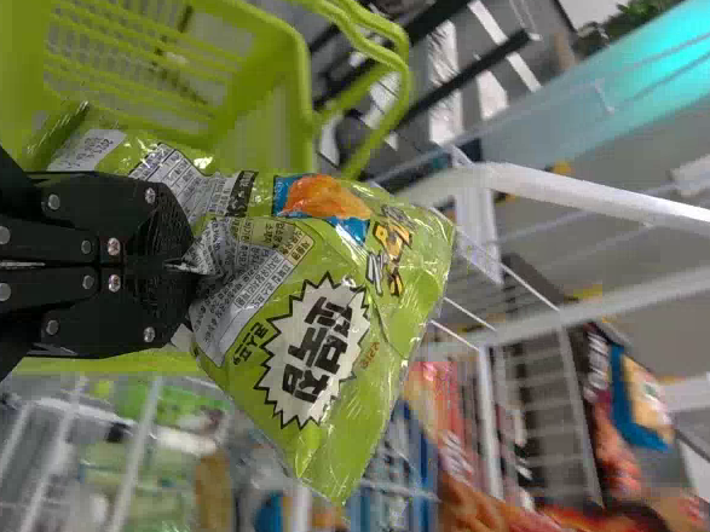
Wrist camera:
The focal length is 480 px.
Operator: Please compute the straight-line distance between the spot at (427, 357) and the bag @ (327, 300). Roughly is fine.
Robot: About 37 cm
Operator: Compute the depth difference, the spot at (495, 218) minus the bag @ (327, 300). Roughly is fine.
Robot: About 191 cm
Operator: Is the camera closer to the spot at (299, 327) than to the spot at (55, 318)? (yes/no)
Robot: No
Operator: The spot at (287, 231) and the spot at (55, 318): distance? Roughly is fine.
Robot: About 8 cm
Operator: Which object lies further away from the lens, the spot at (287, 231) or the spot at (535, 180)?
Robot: The spot at (535, 180)
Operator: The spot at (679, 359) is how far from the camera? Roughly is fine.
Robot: About 179 cm
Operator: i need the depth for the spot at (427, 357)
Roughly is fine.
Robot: About 51 cm
